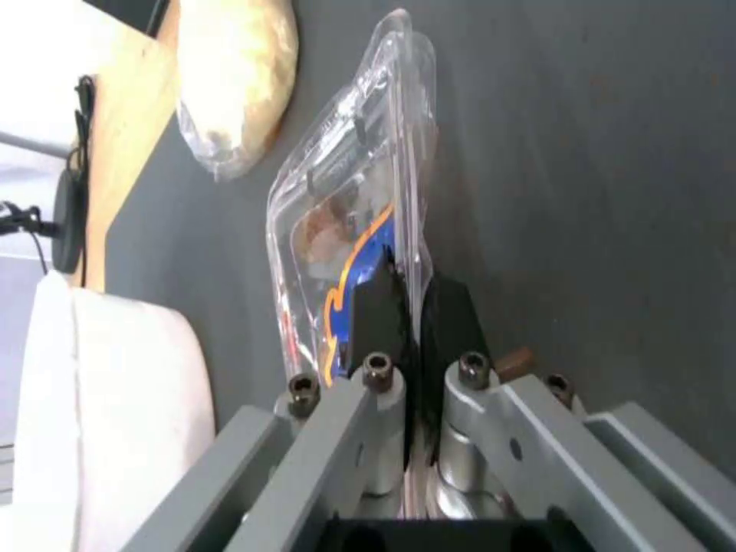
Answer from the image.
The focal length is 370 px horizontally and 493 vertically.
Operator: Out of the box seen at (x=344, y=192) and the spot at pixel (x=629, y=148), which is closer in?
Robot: The spot at pixel (x=629, y=148).
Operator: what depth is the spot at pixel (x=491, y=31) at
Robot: 153 mm.
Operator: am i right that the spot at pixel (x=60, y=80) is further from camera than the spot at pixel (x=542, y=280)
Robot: Yep.
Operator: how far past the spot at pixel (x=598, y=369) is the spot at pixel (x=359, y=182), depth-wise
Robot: 30 mm.
